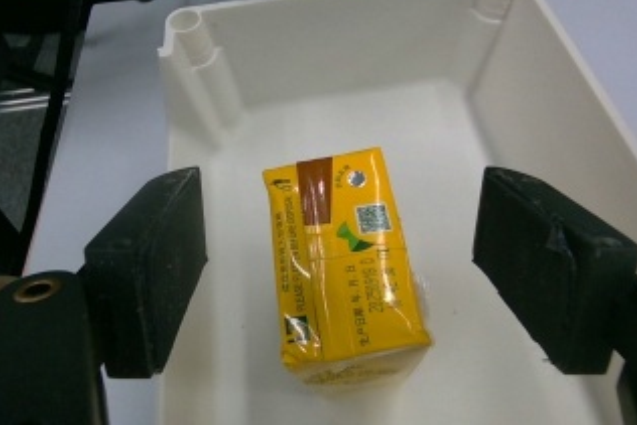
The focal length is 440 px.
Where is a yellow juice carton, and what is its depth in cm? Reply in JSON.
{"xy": [355, 341], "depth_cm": 11.4}
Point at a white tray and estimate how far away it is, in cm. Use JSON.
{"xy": [422, 65], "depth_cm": 27.7}
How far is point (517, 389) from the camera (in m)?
0.20
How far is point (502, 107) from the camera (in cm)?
25.3
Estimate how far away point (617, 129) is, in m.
0.17
